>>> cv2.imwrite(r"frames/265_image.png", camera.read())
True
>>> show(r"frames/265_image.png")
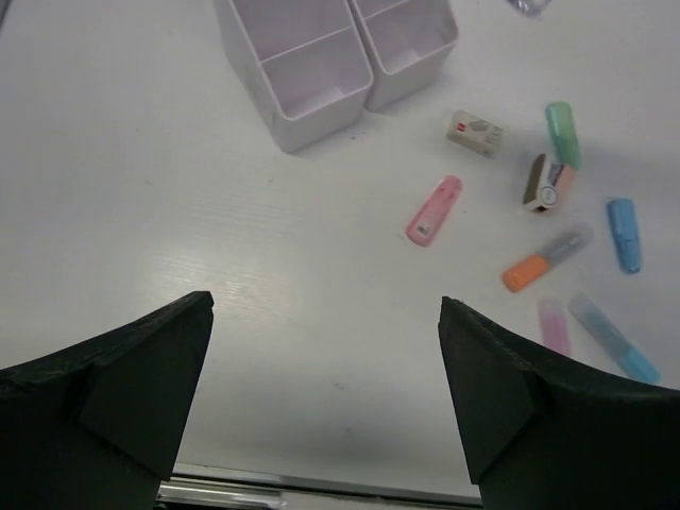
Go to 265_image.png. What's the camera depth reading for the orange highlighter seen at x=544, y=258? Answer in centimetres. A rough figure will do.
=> 44 cm
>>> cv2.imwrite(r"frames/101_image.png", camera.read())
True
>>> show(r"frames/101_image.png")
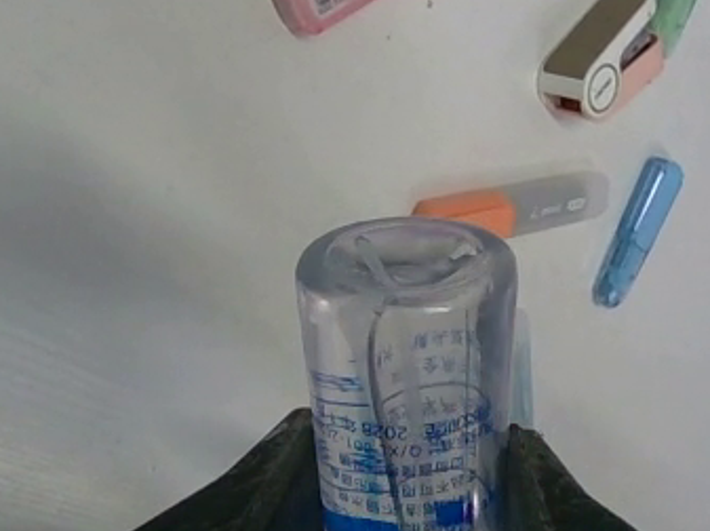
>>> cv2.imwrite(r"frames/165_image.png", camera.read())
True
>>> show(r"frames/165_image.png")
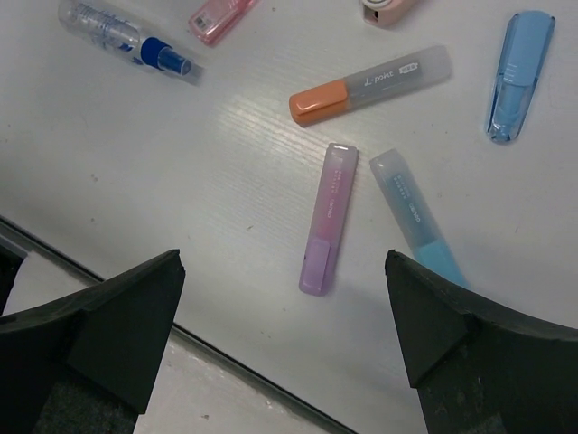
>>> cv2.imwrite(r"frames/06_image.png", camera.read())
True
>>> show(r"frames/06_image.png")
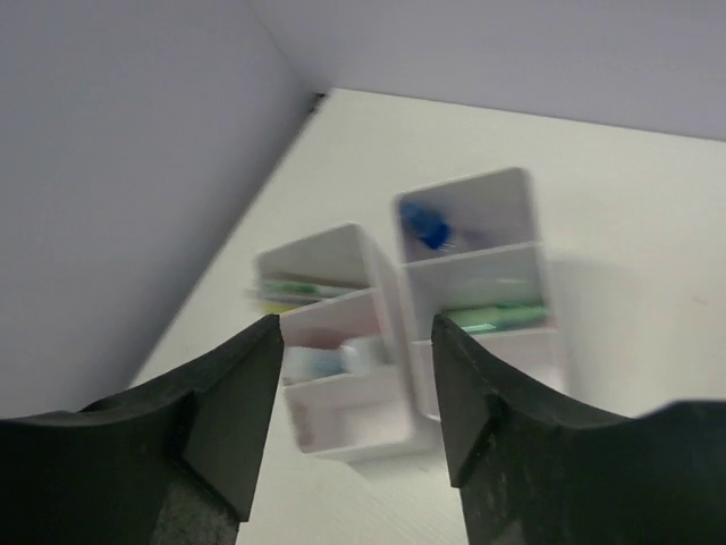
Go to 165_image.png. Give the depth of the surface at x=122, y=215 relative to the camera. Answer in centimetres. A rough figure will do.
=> 33 cm
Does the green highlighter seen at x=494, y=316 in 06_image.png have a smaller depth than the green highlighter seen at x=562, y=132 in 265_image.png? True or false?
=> True
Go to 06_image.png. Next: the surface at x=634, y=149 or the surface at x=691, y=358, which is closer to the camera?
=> The surface at x=691, y=358
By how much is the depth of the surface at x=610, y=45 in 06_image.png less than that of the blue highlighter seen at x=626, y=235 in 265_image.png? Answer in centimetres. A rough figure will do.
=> 10 cm
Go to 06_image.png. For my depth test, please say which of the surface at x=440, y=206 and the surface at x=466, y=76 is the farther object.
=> The surface at x=466, y=76
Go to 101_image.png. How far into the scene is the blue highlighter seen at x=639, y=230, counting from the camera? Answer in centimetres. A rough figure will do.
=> 43 cm
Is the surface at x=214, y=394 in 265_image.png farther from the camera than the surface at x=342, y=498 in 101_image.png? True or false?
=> True
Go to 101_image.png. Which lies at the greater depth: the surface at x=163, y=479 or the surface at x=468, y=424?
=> The surface at x=163, y=479
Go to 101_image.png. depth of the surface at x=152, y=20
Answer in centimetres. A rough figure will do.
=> 26 cm
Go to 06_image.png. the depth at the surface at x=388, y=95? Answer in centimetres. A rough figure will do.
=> 57 cm
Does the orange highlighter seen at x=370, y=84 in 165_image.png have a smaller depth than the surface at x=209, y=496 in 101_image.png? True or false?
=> False
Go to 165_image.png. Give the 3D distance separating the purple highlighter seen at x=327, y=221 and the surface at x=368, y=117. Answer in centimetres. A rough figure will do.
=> 9 cm
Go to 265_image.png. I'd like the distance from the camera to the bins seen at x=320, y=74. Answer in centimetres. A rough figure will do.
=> 41 cm
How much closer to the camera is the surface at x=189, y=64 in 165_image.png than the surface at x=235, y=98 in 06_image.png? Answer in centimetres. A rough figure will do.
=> 28 cm
